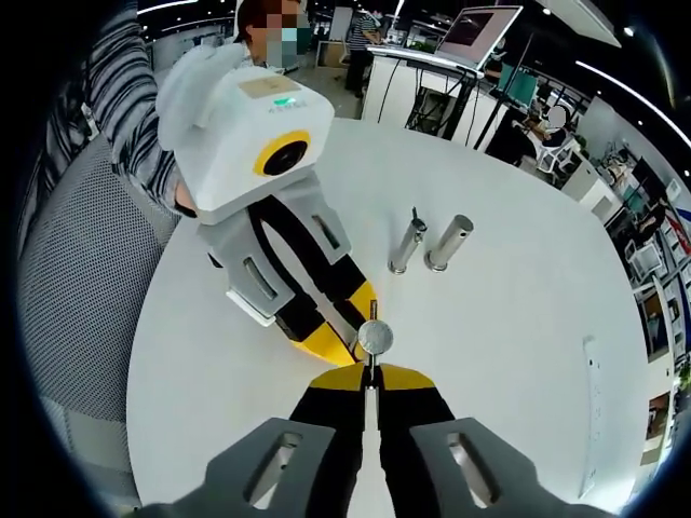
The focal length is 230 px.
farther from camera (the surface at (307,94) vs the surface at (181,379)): the surface at (181,379)
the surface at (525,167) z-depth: 178.0 cm
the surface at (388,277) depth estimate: 21.3 cm
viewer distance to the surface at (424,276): 22.1 cm
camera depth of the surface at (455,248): 19.5 cm
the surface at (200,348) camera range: 14.7 cm
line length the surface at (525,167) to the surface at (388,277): 254.3 cm
